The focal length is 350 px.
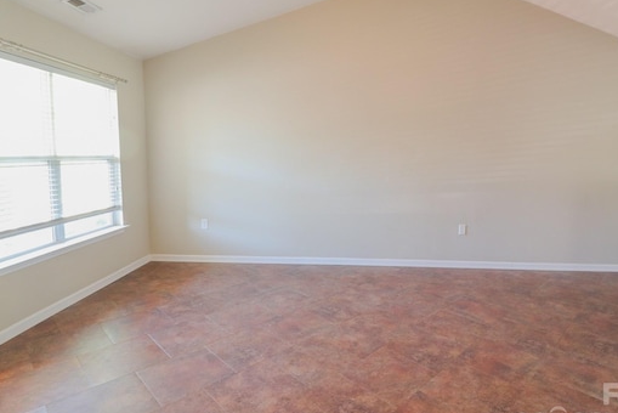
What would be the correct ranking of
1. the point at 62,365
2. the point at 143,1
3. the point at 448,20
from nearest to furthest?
1. the point at 62,365
2. the point at 143,1
3. the point at 448,20

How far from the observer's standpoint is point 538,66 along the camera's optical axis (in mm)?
3633

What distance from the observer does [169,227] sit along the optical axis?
461 cm

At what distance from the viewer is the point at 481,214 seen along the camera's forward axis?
3.98 metres

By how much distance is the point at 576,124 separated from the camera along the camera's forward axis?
3.64 metres

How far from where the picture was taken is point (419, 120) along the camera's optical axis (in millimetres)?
3953

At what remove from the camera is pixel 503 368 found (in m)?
2.16

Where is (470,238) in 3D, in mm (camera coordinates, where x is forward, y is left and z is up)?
(4058, -1934, -381)

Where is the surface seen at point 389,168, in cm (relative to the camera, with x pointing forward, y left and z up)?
(409, -96, 46)

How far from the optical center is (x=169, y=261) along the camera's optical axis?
463 cm

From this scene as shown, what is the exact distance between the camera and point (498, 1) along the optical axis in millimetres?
3629

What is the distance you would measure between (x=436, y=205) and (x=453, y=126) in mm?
935

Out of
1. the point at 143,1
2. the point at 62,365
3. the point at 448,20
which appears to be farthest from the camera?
the point at 448,20

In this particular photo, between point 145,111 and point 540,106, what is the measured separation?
460 centimetres

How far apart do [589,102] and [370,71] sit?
2.43m

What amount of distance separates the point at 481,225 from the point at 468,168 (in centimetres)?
70

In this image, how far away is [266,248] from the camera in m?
4.46

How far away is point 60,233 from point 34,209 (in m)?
0.41

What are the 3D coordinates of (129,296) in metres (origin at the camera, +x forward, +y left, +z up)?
(3.56, 1.69, -0.85)

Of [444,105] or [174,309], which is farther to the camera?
[444,105]

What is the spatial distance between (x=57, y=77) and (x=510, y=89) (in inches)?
174

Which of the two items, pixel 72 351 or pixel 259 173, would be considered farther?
pixel 259 173

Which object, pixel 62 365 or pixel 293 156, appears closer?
pixel 62 365
